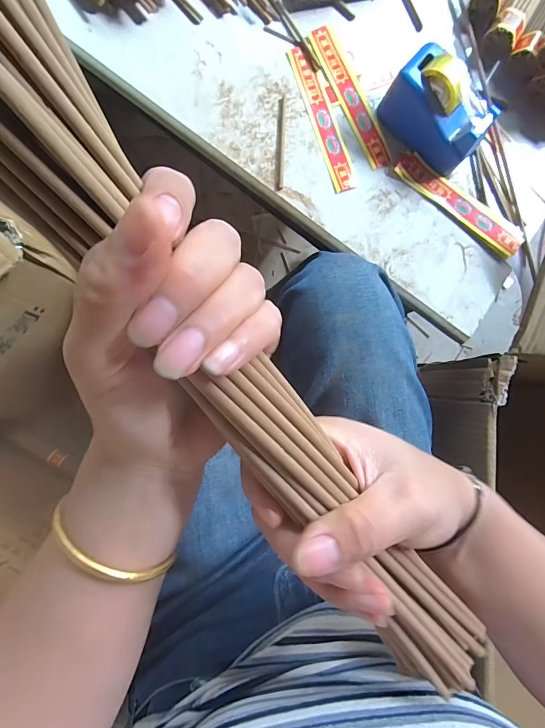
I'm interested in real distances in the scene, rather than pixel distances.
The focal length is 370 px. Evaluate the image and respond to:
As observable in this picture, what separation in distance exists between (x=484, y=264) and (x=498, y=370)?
0.372 feet

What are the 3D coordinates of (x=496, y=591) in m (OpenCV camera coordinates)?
(0.126, 0.128, 0.209)

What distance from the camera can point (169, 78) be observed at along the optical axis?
35.3 cm

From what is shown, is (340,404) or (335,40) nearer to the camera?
(340,404)

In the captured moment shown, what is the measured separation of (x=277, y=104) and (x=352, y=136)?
8.1 centimetres

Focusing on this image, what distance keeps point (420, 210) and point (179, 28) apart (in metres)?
0.293

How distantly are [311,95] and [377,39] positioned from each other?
97mm

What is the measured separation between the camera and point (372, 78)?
0.380 metres

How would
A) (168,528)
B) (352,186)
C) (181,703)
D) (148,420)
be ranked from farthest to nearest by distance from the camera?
(352,186) > (181,703) > (168,528) > (148,420)

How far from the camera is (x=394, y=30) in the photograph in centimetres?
38.6

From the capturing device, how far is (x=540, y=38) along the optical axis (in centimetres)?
37.5

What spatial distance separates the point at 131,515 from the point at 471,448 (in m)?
0.369

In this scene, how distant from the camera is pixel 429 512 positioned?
0.522 feet

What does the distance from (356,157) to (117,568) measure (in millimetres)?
396

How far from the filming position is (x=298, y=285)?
1.108ft

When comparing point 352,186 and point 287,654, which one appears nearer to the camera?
point 287,654

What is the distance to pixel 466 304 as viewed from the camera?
0.380 meters

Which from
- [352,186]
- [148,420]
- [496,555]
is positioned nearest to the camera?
[148,420]

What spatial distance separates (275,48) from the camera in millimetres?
368

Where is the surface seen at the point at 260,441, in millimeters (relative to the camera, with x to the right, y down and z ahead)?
(-4, 29, 140)

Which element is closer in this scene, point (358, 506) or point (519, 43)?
point (358, 506)

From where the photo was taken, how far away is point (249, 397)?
0.137 metres

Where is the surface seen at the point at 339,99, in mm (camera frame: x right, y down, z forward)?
(68, -266, 373)
